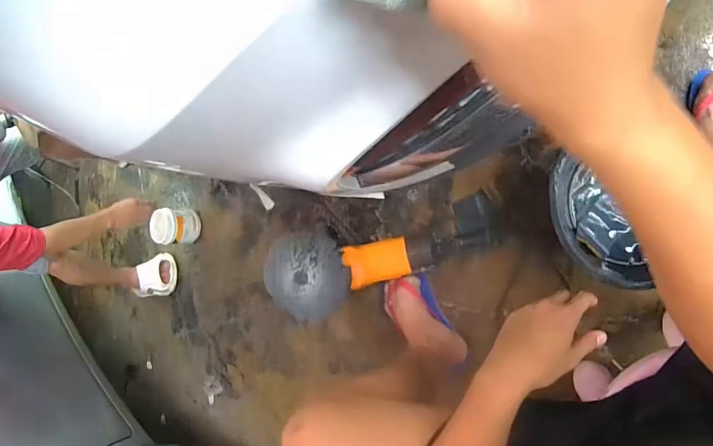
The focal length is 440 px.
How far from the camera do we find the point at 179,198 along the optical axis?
127.1 centimetres

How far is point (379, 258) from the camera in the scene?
0.851 m

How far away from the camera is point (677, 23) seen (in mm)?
631

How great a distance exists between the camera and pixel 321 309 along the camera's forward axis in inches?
31.47

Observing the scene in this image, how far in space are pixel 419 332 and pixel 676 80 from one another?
71.8 centimetres

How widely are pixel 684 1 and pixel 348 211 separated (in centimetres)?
87.4

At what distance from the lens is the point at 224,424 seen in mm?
1178

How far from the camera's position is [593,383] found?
2.171 feet

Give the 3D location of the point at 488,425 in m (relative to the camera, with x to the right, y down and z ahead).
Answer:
(0.113, 0.187, 0.358)

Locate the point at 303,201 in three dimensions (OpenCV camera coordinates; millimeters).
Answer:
(-132, -51, 1067)

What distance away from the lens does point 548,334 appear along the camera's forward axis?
39.6cm

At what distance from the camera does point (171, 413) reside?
1304 mm

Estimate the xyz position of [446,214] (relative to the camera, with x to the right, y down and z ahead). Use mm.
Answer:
(184, -18, 886)

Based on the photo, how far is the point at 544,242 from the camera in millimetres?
771
